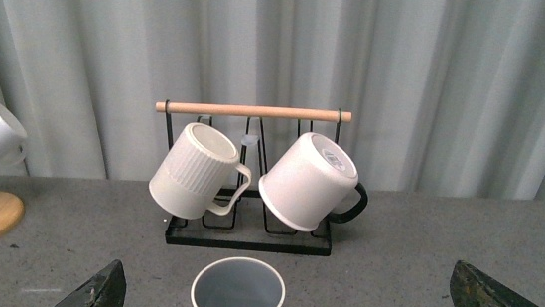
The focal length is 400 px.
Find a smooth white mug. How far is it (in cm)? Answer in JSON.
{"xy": [314, 176], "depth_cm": 43.6}
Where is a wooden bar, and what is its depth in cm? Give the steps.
Pixel: (175, 107)
Opposite edges: (156, 106), (351, 117)
Span in the image = √((351 - 156)² + (117 - 106)²) = 195 px
Actual span ≈ 24.9 cm
Depth = focal length · actual span / span in the image = 400 · 24.9 / 195 = 51.1 cm
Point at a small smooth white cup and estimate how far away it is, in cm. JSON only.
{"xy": [237, 295], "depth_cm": 40.2}
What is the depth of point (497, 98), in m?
0.586
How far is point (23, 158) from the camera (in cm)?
68.4
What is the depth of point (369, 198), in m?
0.659
